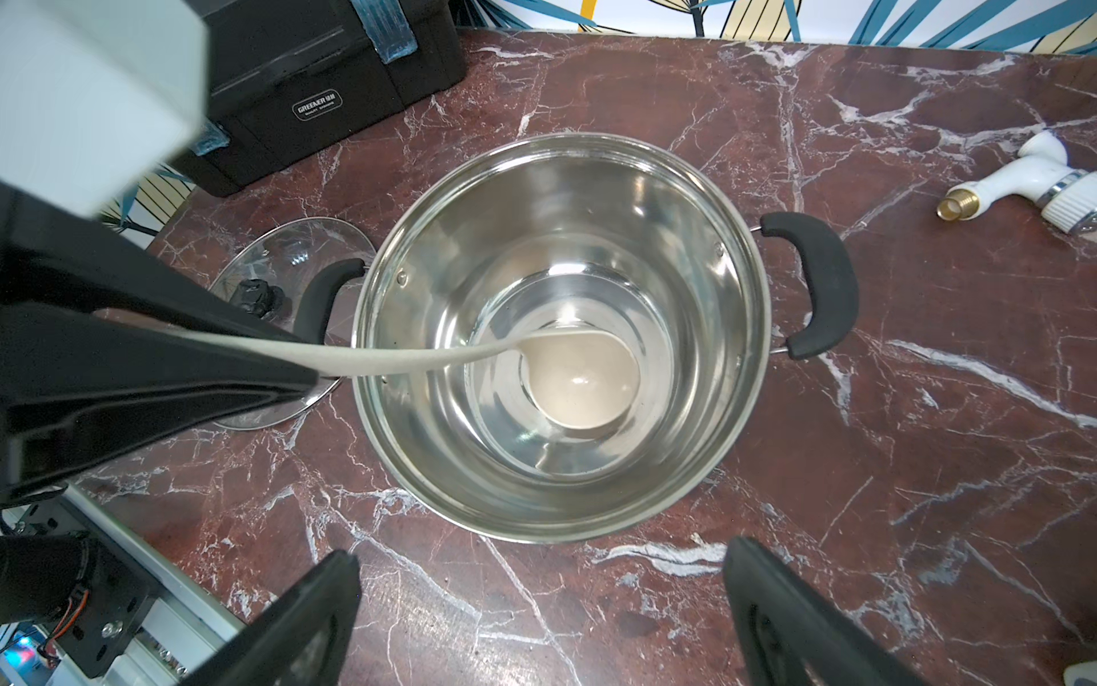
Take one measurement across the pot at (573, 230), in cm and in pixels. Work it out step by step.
Physical size ≈ 25.1 cm
Opposite edges: (357, 402), (765, 273)
Size in the image = √((765 − 357)² + (402 − 273)²) = 428 px
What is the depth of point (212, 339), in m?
0.121
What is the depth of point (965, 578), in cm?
24.3
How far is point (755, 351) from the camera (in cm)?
20.7
